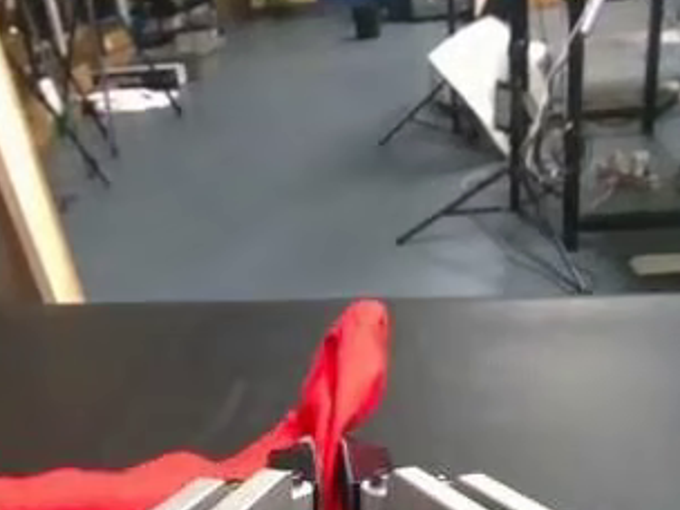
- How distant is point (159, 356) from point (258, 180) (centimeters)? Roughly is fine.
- 270 centimetres
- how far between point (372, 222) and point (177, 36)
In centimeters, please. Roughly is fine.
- 372 centimetres
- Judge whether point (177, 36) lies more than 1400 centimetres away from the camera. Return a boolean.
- false
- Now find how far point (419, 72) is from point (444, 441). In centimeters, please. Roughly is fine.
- 419 centimetres
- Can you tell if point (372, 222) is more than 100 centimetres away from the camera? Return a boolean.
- true
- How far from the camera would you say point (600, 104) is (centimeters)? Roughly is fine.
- 323 centimetres
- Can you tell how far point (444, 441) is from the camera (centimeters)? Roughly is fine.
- 34 centimetres
